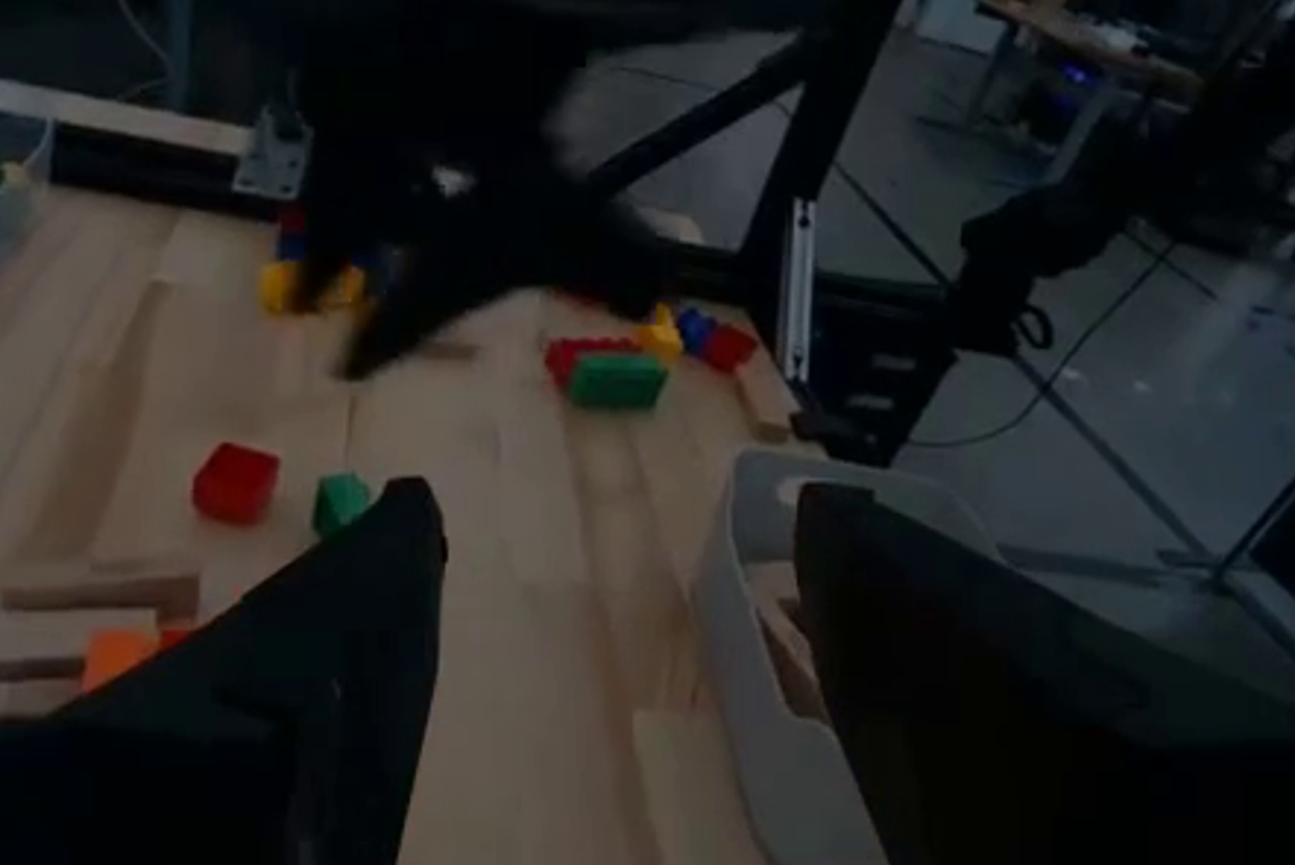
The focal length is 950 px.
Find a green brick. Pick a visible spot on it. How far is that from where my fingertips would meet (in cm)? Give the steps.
Where the fingertips would meet: pixel (633, 534), depth ≈ 11.0 cm
Green brick: pixel (619, 379), depth ≈ 63.7 cm
Forward = object depth - fingertip depth = 63.7 - 11.0 = 52.7 cm
Right of the fingertips ≈ 4.0 cm
Down from the fingertips ≈ -1.2 cm
Straight-line distance = √(forward² + right² + down²) = √(52.7² + 4.0² + (-1.2)²) = 52.9 cm
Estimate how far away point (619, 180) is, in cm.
75.7
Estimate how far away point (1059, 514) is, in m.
2.411
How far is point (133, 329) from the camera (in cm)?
58.1
